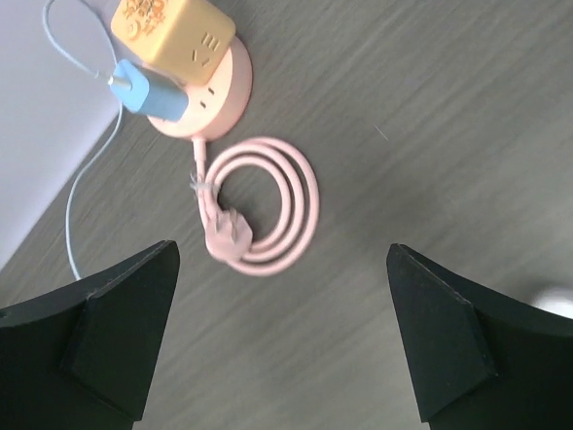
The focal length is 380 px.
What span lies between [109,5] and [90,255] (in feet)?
0.81

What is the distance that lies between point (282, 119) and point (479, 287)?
0.755ft

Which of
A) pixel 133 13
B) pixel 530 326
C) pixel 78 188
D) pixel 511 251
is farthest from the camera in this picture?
pixel 78 188

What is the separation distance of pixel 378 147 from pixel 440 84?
0.06 m

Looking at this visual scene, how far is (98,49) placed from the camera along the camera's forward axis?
0.33 meters

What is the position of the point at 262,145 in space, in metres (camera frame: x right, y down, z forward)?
(-0.019, -0.055, 0.299)

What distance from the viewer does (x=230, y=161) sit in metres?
0.32

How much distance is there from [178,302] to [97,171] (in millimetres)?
171

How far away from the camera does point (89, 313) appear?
85mm

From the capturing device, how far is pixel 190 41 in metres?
0.26

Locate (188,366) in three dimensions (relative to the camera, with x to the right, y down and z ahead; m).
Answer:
(-0.089, 0.137, 0.347)

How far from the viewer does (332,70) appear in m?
0.28

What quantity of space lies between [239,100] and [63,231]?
271mm

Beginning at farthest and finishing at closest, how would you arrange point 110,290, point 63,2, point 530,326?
point 63,2, point 110,290, point 530,326

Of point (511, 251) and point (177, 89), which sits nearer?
point (511, 251)

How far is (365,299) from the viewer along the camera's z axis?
10.69 inches

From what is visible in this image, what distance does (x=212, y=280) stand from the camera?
334 mm

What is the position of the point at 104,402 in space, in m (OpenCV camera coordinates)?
(-0.045, 0.046, 0.094)

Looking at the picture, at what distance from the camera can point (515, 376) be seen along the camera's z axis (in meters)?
0.07

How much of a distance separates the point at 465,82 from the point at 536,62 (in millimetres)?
39

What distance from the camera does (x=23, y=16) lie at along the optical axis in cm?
27.6

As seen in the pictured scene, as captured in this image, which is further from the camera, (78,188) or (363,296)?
(78,188)
